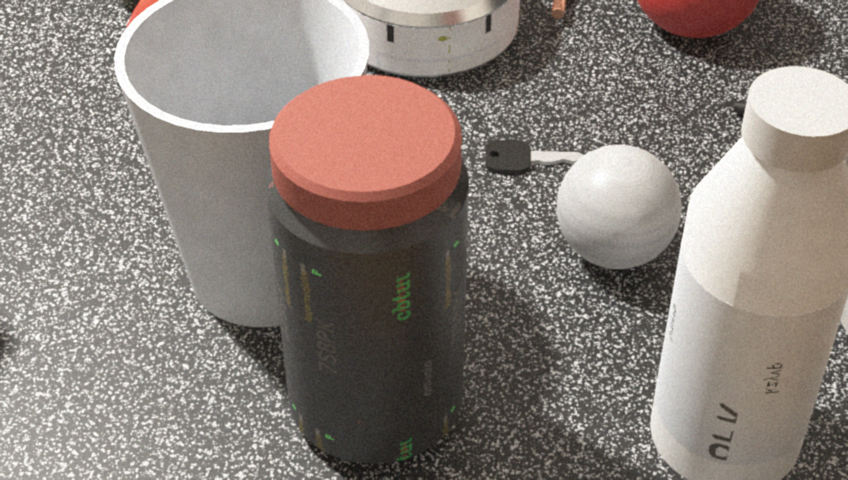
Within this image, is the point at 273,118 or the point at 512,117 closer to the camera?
the point at 273,118

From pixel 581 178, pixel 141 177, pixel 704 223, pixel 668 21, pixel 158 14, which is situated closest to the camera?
pixel 704 223

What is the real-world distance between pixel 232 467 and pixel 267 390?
0.114ft

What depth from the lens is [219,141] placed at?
17.51 inches

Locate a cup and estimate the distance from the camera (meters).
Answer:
(227, 87), 0.522 meters

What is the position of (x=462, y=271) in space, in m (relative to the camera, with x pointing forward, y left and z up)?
(0.438, -0.012, -0.010)

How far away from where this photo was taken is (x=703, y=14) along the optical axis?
2.030ft

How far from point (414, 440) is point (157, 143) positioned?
12.9 cm

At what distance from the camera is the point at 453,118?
41.5 centimetres

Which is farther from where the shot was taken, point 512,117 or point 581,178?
point 512,117

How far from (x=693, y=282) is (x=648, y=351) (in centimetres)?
9.7

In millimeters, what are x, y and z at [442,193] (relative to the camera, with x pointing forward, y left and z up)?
(405, -5, 13)

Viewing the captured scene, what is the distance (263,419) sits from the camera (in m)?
0.494

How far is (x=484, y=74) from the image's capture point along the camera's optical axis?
631mm

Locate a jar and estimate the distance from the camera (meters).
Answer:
(370,265), 0.406 meters

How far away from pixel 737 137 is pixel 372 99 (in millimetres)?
233

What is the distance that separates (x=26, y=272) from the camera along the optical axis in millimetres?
544

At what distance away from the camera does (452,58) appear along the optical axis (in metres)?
0.618

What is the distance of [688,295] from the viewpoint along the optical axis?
42.8cm
